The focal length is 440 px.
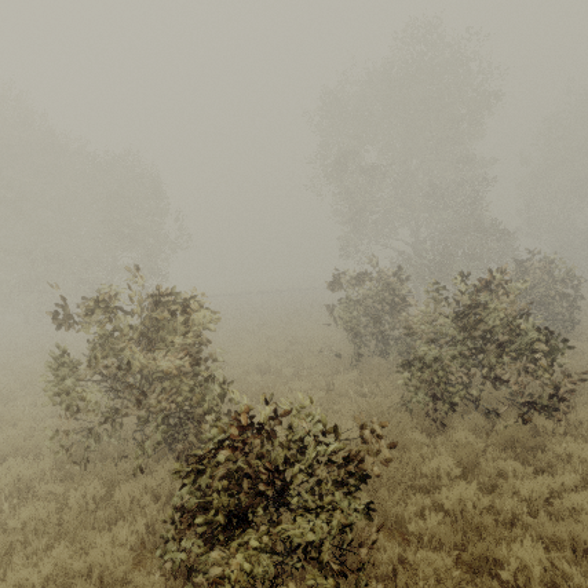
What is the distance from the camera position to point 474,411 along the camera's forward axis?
9.95m

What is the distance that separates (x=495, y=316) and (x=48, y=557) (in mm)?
8380

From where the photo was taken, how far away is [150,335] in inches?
310

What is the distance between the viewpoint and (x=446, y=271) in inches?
1031

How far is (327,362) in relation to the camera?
606 inches

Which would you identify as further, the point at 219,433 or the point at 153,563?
the point at 153,563

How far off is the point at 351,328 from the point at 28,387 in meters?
10.9

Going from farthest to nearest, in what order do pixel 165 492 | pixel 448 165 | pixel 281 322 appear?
pixel 448 165 > pixel 281 322 > pixel 165 492

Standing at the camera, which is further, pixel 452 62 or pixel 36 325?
pixel 36 325

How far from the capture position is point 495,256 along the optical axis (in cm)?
3078

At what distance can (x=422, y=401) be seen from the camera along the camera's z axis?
9.54 metres

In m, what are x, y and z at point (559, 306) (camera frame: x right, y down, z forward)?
(9.43, 0.32, 17.11)

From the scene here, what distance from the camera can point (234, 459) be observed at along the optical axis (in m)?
4.14

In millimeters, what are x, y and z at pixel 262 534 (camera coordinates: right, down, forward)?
(-284, 1930, 3782)

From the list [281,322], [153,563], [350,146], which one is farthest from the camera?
[350,146]

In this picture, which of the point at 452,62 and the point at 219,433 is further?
the point at 452,62

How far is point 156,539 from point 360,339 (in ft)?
31.7

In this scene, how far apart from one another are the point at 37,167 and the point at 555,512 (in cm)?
2966

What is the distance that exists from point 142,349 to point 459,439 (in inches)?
235

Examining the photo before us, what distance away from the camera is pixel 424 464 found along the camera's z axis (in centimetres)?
778

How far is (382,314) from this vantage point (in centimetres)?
1537

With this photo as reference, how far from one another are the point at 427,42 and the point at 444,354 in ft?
77.1
